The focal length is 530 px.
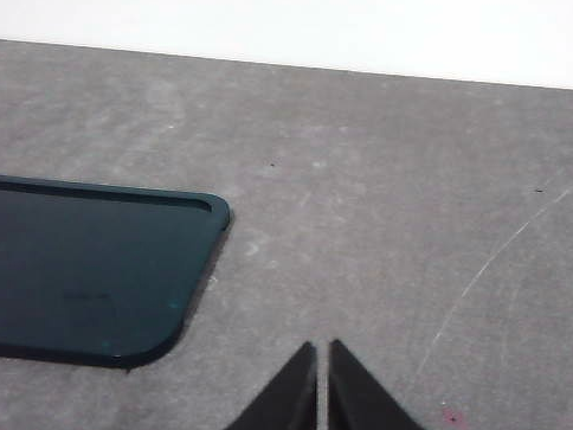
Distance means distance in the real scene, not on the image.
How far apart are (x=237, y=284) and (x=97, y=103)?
1.087ft

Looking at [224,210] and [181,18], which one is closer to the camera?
[224,210]

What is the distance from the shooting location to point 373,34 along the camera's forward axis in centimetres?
65.3

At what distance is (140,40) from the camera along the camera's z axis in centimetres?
71.2

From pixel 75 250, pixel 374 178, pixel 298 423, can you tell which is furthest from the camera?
pixel 374 178

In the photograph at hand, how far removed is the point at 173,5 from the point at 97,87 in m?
0.151

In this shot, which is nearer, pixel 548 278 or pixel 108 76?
pixel 548 278

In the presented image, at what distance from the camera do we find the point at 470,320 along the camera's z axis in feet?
0.991

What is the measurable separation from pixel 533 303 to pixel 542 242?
0.074 m

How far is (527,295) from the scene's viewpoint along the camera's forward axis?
322mm

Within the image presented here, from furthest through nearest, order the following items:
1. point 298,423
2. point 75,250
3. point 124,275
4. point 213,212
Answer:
point 213,212, point 75,250, point 124,275, point 298,423

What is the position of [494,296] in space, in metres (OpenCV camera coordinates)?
(0.128, 0.050, 0.320)

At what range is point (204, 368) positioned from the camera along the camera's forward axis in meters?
0.269

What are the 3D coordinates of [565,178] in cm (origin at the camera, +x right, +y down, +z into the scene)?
(24.4, -3.2, 45.6)

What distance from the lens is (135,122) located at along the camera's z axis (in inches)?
20.93

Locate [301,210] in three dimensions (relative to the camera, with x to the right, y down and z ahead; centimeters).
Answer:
(1.1, -0.4, 40.1)

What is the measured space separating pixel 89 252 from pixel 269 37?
424 mm

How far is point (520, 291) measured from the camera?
324 millimetres

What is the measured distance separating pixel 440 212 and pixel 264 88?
0.304 meters

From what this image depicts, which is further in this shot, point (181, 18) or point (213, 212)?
point (181, 18)

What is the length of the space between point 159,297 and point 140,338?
3.4 cm

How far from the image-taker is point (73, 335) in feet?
0.927

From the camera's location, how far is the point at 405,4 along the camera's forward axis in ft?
2.064
